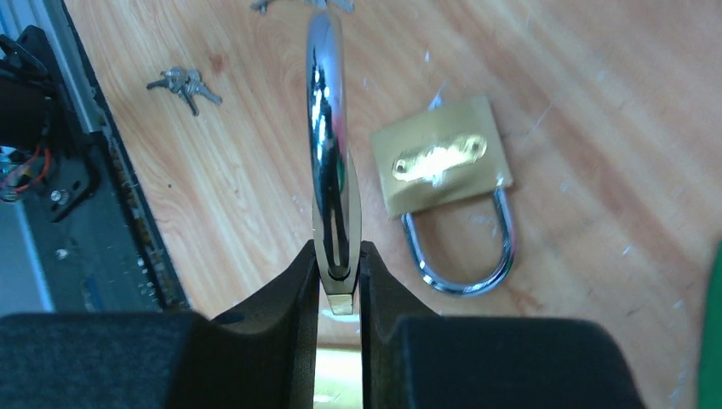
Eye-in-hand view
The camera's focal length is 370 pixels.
The brass padlock measures 6.1 centimetres across.
The real-world length of the brass padlock comes to approximately 10.0 centimetres.
Along the camera's viewing axis, the brass padlock is 18.9 centimetres out.
